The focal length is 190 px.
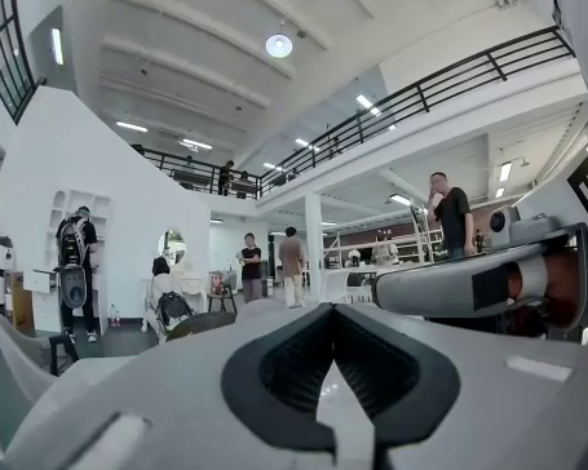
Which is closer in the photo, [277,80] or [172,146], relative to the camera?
[277,80]

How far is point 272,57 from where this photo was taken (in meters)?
3.930

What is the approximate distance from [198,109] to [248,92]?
178.0cm

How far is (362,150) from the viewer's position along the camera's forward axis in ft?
9.350

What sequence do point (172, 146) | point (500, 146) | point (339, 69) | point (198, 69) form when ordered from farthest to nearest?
point (172, 146), point (198, 69), point (339, 69), point (500, 146)

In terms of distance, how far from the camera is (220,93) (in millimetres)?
5033

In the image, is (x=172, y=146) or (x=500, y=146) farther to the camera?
(x=172, y=146)

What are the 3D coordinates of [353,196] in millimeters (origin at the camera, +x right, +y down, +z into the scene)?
(1563, -1005, 4939)

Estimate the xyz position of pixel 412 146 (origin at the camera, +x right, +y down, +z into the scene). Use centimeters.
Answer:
(165.2, -123.8, 224.7)

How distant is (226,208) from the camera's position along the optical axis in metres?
5.165

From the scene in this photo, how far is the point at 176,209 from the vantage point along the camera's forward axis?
317.1cm

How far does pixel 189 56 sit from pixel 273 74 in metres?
2.375

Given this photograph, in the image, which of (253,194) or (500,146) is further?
(253,194)

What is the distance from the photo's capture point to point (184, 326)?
1055mm

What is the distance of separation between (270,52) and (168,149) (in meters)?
6.134

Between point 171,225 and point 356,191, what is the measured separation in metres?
3.978

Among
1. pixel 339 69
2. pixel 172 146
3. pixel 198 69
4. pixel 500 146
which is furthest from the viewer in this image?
pixel 172 146

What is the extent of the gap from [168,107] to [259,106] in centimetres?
305.7

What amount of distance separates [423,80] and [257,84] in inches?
184.87

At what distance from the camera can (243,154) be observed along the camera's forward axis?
7059mm

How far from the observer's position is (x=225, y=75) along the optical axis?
14.752ft

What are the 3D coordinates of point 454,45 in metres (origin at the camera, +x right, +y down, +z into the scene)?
(2.534, -3.127, 1.637)

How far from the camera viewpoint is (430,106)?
209.0cm
